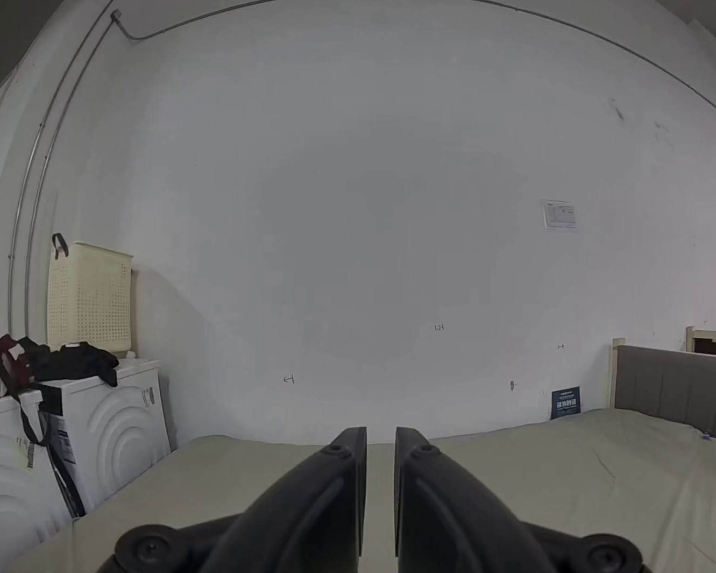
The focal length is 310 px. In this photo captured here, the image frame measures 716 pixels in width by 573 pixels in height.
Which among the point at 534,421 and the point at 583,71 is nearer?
the point at 534,421

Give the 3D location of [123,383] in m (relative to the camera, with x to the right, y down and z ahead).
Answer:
(-0.872, 0.335, 0.878)

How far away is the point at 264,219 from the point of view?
1.29 meters

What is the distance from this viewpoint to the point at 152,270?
1285 millimetres

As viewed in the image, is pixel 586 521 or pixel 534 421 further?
pixel 534 421

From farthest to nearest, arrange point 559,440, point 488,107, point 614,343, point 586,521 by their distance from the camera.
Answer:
point 488,107 > point 614,343 > point 559,440 > point 586,521

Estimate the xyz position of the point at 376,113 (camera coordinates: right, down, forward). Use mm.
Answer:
(74, -838, 1334)

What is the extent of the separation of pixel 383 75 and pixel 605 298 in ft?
5.37

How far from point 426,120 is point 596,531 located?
1665mm

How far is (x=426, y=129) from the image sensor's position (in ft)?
4.33

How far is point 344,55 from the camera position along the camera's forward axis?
1387mm

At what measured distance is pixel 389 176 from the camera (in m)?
1.30

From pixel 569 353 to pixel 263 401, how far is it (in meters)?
1.42

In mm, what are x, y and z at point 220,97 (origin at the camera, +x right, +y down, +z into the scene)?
(-767, -1032, 1372)

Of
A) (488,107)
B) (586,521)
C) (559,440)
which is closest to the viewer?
(586,521)

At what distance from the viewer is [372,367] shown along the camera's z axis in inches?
47.74

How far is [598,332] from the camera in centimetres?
120.0

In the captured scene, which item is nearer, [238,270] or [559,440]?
[559,440]

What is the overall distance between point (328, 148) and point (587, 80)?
71.80 inches

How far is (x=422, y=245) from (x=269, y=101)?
1073 mm

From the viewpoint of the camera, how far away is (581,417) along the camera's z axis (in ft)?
3.43

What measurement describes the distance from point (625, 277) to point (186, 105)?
2.60 m

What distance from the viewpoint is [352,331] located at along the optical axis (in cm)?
123.1
